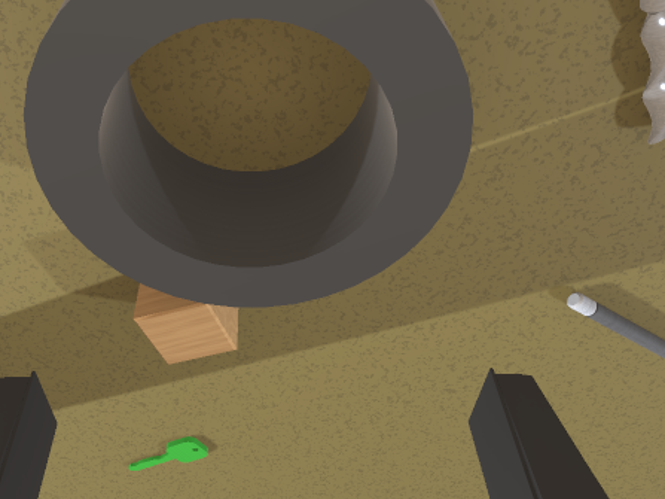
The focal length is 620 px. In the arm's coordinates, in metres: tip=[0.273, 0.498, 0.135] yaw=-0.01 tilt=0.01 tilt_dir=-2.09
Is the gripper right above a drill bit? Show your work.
Drill bit: pixel (659, 2)
Where the gripper would land: (260, 86)
Gap right in the picture ≈ 0.110 m
Gap up in the picture ≈ 0.028 m
Picture right, in the arm's axes = (cos(yaw), sin(yaw)) = (cos(-0.01), sin(-0.01)) = (1.000, -0.010)
Picture up, in the arm's axes = (-sin(yaw), cos(yaw)) = (0.010, 1.000)
Move = gap right × picture right + gap up × picture up = 0.110 × (1.000, -0.010) + 0.028 × (0.010, 1.000) = (0.110, 0.027) m
New position = tip + move = (0.273, 0.498) + (0.110, 0.027) = (0.383, 0.525) m
Distance to move = √(0.110² + 0.027²) = 0.113 m
Lined up (within 0.02 m)? 0.113 ≥ 0.02, so no
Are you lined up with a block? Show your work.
Block: pixel (185, 325)
Where the gripper would land: (260, 86)
Gap right in the picture ≈ -0.029 m
Gap up in the picture ≈ -0.082 m
Picture right, in the arm's axes = (cos(yaw), sin(yaw)) = (cos(-0.01), sin(-0.01)) = (1.000, -0.010)
Picture up, in the arm's axes = (-sin(yaw), cos(yaw)) = (0.010, 1.000)
Move = gap right × picture right + gap up × picture up = -0.029 × (1.000, -0.010) + (-0.082) × (0.010, 1.000) = (-0.030, -0.082) m
New position = tip + move = (0.273, 0.498) + (-0.030, -0.082) = (0.243, 0.416) m
Distance to move = √((-0.030)² + (-0.082)²) = 0.087 m
Lined up (within 0.02 m)? 0.087 ≥ 0.02, so no
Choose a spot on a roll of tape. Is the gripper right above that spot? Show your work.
Roll of tape: pixel (232, 213)
Where the gripper would land: (260, 86)
Gap right in the picture ≈ -0.009 m
Gap up in the picture ≈ -0.033 m
Picture right, in the arm's axes = (cos(yaw), sin(yaw)) = (cos(-0.01), sin(-0.01)) = (1.000, -0.010)
Picture up, in the arm's axes = (-sin(yaw), cos(yaw)) = (0.010, 1.000)
Move = gap right × picture right + gap up × picture up = -0.009 × (1.000, -0.010) + (-0.033) × (0.010, 1.000) = (-0.009, -0.033) m
New position = tip + move = (0.273, 0.498) + (-0.009, -0.033) = (0.264, 0.465) m
Distance to move = √((-0.009)² + (-0.033)²) = 0.034 m
Lined up (within 0.02 m)? 0.034 ≥ 0.02, so no
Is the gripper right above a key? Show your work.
Key: pixel (177, 452)
Where the gripper would land: (260, 86)
Gap right in the picture ≈ -0.049 m
Gap up in the picture ≈ -0.226 m
Picture right, in the arm's axes = (cos(yaw), sin(yaw)) = (cos(-0.01), sin(-0.01)) = (1.000, -0.010)
Picture up, in the arm's axes = (-sin(yaw), cos(yaw)) = (0.010, 1.000)
Move = gap right × picture right + gap up × picture up = -0.049 × (1.000, -0.010) + (-0.226) × (0.010, 1.000) = (-0.051, -0.226) m
New position = tip + move = (0.273, 0.498) + (-0.051, -0.226) = (0.222, 0.272) m
Distance to move = √((-0.051)² + (-0.226)²) = 0.232 m
Lined up (within 0.02 m)? 0.232 ≥ 0.02, so no
